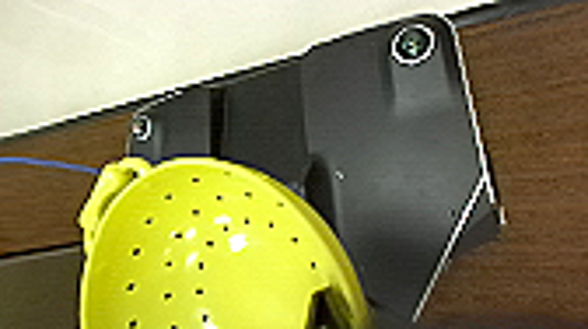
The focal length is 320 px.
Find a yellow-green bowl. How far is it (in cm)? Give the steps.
Location: (197, 257)
Edges: (85, 243), (337, 243)
Apparent size = 337 - 85 = 252 px
Physical size ≈ 11.9 cm
Depth = focal length × physical size / apparent size = 320 × 11.9 / 252 = 15.1 cm
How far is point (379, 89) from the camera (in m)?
0.448
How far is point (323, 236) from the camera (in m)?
0.139
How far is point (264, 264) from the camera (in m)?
0.152
